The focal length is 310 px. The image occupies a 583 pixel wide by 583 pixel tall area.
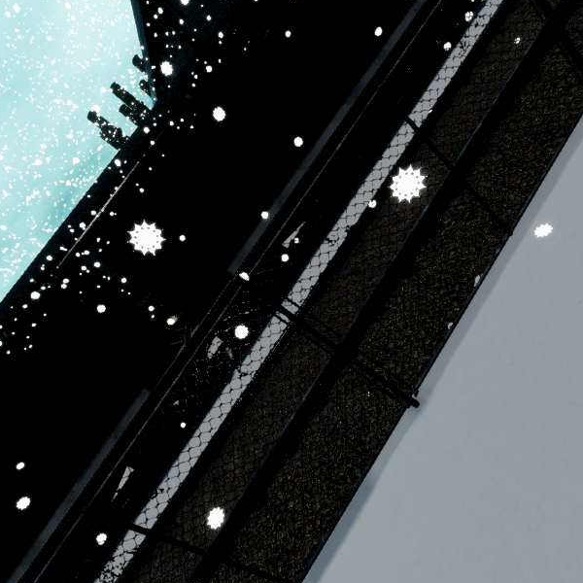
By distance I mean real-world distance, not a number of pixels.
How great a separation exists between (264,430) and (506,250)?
165 inches

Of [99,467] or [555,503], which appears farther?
[99,467]

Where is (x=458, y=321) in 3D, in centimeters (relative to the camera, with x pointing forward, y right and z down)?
(323, 172, 31)

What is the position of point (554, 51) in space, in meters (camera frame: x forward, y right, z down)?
(4.73, 3.88, -3.54)

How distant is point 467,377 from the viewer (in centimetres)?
296

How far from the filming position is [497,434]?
8.19 feet

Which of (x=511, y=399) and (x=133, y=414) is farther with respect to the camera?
(x=133, y=414)

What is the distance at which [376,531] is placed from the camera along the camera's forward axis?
106 inches

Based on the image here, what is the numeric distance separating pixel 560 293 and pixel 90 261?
17213 mm

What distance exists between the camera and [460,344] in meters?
3.17

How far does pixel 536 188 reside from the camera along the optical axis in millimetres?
3449

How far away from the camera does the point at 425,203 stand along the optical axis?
17.0ft

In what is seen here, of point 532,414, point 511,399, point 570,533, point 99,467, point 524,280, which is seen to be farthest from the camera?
point 99,467

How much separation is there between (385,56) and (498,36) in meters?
2.62

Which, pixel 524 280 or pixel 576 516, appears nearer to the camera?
pixel 576 516

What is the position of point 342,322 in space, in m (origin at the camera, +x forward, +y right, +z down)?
(5.07, 0.83, 0.51)

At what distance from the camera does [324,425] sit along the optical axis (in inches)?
153

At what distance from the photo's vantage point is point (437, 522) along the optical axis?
2.33 m

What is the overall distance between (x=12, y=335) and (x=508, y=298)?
2628 cm

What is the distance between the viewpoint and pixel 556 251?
3.04 meters

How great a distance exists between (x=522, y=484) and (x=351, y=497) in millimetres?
1474

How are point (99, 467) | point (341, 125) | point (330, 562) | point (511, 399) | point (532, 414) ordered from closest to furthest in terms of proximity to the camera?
point (532, 414)
point (511, 399)
point (330, 562)
point (99, 467)
point (341, 125)

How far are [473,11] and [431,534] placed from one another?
44.1 ft
